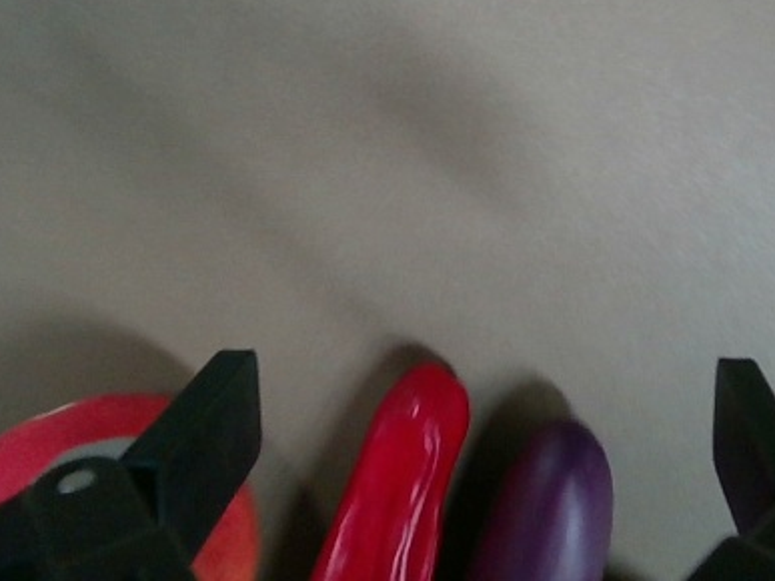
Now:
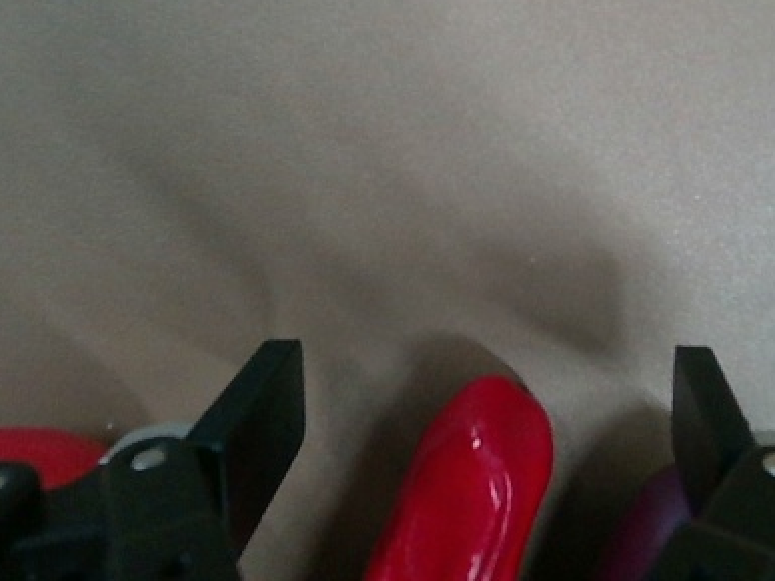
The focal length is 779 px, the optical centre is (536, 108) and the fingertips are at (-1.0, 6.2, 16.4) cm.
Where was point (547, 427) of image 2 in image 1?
[467, 404]
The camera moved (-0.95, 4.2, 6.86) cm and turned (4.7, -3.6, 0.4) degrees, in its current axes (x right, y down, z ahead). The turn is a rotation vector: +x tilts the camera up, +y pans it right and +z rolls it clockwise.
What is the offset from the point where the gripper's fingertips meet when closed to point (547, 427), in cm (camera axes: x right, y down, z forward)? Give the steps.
Match in image 1: (467, 404)
Lens distortion: small
With the camera's turn undone = (467, 404) rotated by (-4.7, 3.6, -0.4) degrees = (517, 479)
Parallax in y = 479 - 427 = 52 px
Pixels from centre = 479 - 108 = 371 px
Depth = (focal length * move down - pixels from centre * move ahead) / parallax = (779 * 4.2 - 371 * 6.86) / 52 = (3271.8 - 2545.06) / 52 = 726.74 / 52 = 14.0 cm
Right of the camera = (x - centre x) * depth / focal length = (547 - 536) * 14.0 / 779 = 0.2 cm
Down from the camera = (y - centre y) * depth / focal length = (427 - 108) * 14.0 / 779 = 5.7 cm
From the fingertips = (right, down, depth) - fingertips = (0.2, 5.7, 14.0) - (-1.0, 6.2, 16.4) = (1.2, -0.5, -2.4) cm
Would closing now pinch that exact spot? maybe
